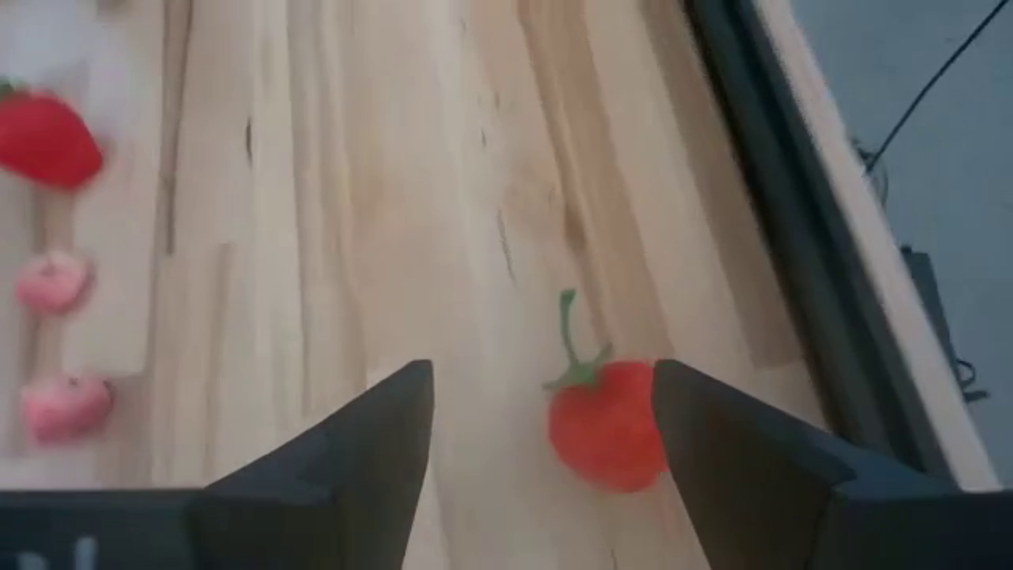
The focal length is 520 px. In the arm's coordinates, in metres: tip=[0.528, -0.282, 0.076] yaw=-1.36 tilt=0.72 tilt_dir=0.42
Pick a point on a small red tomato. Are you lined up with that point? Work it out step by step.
Small red tomato: at (607, 426)
Spot straight below the gripper: (565, 402)
Gap right in the image ≈ 0.012 m
Gap up in the image ≈ -0.008 m
Image right, in the arm's axes = (cos(yaw), sin(yaw)) = (cos(-1.36), sin(-1.36)) = (0.209, -0.978)
Image up, in the arm's axes = (-sin(yaw), cos(yaw)) = (0.978, 0.209)
Move = gap right × image right + gap up × image up = 0.012 × (0.209, -0.978) + (-0.008) × (0.978, 0.209) = (-0.005, -0.013) m
Target = tip + move = (0.528, -0.282) + (-0.005, -0.013) = (0.523, -0.295) m
Length of the move = √((-0.005)² + (-0.013)²) = 0.014 m
Lined up (within 0.02 m)? 0.014 < 0.02, so yes
